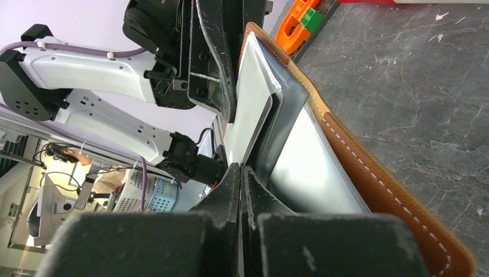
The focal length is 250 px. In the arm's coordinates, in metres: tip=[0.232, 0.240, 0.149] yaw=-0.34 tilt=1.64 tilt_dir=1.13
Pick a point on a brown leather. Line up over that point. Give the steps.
Brown leather: at (450, 262)
Where the gripper would land: (389, 228)
Error right in the picture ≈ 0.073 m
Error up in the picture ≈ -0.074 m
Picture right, in the arm's axes = (cos(yaw), sin(yaw)) = (cos(-0.34), sin(-0.34)) = (0.943, -0.333)
Picture up, in the arm's axes = (-sin(yaw), cos(yaw)) = (0.333, 0.943)
Move = error right × picture right + error up × picture up = 0.073 × (0.943, -0.333) + (-0.074) × (0.333, 0.943) = (0.044, -0.094) m
Goal = tip + move = (0.232, 0.240) + (0.044, -0.094) = (0.276, 0.146) m
Distance to move = √(0.044² + (-0.094)²) = 0.104 m
Lined up before the move (within 0.02 m)? 0.104 ≥ 0.02, so no
